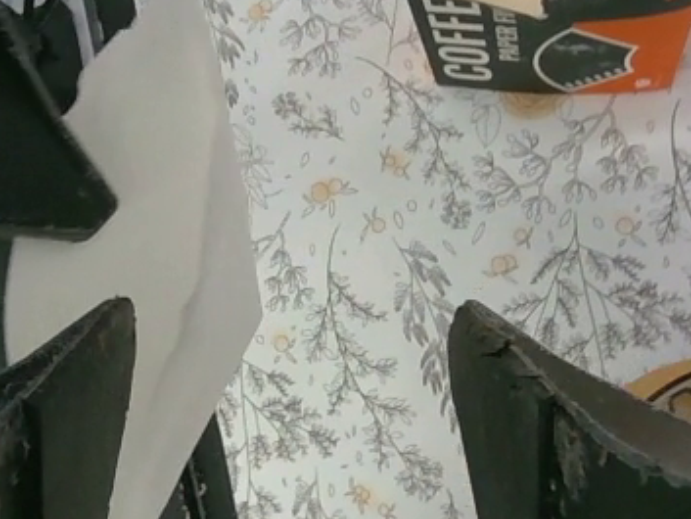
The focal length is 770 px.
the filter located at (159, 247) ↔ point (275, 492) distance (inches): 11
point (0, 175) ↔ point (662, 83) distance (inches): 15
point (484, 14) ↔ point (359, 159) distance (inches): 5
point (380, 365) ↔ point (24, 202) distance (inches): 12
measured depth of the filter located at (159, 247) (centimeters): 18
